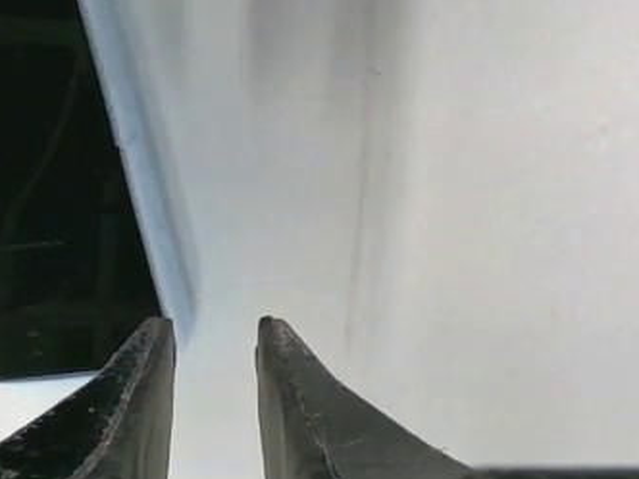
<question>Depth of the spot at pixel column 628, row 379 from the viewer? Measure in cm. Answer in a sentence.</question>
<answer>The camera sees the spot at pixel column 628, row 379 at a depth of 19.3cm.</answer>
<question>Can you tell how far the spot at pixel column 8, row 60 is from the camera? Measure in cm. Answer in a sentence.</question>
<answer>The spot at pixel column 8, row 60 is at a depth of 18.1cm.</answer>
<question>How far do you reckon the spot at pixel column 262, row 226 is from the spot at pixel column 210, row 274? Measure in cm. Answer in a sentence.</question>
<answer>Going straight from the spot at pixel column 262, row 226 to the spot at pixel column 210, row 274 covers 2.1cm.</answer>
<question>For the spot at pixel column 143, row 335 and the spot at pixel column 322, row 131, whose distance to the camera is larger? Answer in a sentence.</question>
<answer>As for the spot at pixel column 143, row 335 and the spot at pixel column 322, row 131, the farther away is the spot at pixel column 322, row 131.</answer>
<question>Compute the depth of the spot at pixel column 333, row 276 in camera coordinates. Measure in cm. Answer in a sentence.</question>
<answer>Along the camera's viewing axis, the spot at pixel column 333, row 276 is 19.8cm out.</answer>
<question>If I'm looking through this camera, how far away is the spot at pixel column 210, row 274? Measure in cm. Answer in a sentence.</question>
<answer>Judging by eye, the spot at pixel column 210, row 274 is 20.4cm from the camera.</answer>
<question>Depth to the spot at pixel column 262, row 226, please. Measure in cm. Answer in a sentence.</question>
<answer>The camera's distance to the spot at pixel column 262, row 226 comes out to 19.7cm.</answer>
